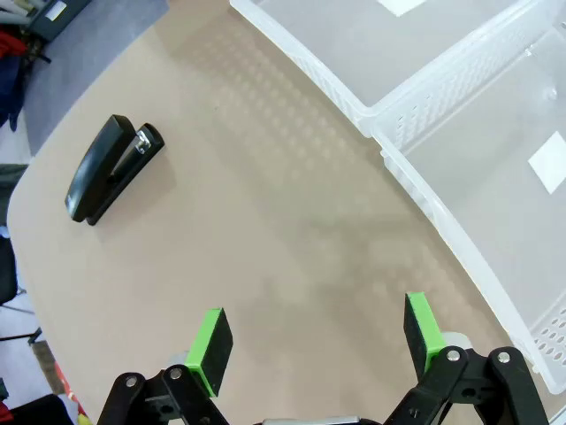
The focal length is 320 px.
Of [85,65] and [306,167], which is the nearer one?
[306,167]

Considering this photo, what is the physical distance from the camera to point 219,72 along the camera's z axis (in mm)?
284

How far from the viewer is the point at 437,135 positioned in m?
0.231

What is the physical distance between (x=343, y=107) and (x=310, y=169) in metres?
0.057

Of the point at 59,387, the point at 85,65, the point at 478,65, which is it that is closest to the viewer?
the point at 478,65

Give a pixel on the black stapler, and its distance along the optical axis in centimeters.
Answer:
[113, 167], 26.3 centimeters

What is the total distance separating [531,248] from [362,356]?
0.537 feet

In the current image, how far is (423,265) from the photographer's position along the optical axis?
0.226 m

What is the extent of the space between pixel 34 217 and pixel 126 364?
234mm

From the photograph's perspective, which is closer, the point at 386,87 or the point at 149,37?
the point at 386,87

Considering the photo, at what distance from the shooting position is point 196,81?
0.289 m

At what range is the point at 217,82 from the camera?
28.3cm

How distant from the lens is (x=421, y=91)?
17.4 centimetres

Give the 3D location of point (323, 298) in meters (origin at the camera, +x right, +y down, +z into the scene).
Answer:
(0.030, 0.063, 0.241)

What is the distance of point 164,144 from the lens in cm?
28.9

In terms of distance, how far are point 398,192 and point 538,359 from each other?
0.159 meters

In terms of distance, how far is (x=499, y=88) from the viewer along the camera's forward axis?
0.220 metres

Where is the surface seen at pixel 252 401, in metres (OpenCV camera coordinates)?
(-0.028, 0.159, 0.245)
